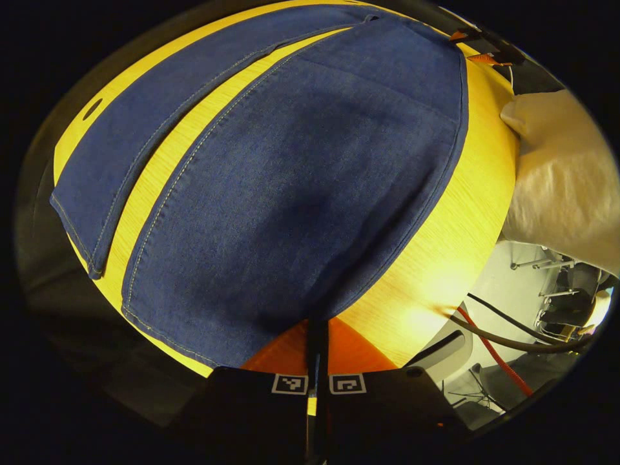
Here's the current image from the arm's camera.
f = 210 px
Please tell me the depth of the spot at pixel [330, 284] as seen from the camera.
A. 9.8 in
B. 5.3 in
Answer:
B.
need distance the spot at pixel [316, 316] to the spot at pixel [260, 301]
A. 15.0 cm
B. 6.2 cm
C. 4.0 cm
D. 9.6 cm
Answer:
C.
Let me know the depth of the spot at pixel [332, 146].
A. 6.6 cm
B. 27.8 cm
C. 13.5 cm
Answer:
C.
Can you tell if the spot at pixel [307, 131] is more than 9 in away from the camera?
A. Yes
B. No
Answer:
B.
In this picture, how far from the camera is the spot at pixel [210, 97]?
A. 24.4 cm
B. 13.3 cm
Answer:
B.
